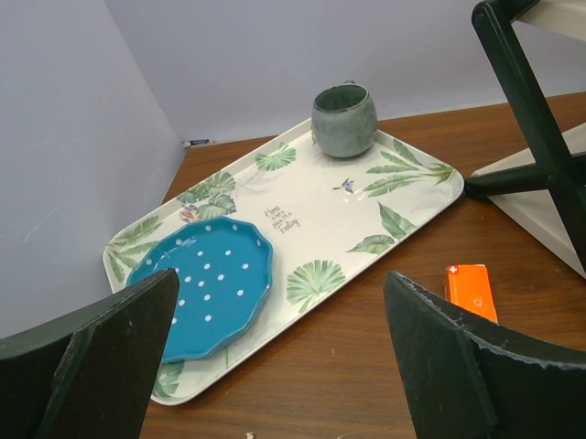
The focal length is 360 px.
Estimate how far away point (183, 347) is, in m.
0.380
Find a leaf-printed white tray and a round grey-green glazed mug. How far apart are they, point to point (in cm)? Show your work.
Leaf-printed white tray: at (330, 214), depth ≈ 47.5 cm
Round grey-green glazed mug: at (344, 113), depth ≈ 48.2 cm
Gap in the image plane ≈ 13.8 cm
Depth gap = 48.2 - 47.5 = 0.7 cm
Distance = √(gap in the image plane² + depth gap²) = √(13.8² + 0.7²) = 13.8 cm
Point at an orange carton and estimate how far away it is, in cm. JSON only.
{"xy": [469, 292], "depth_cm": 32.8}
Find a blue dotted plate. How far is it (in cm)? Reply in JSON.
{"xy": [221, 256], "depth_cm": 45.3}
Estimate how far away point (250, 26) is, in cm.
55.5
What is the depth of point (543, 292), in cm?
34.6
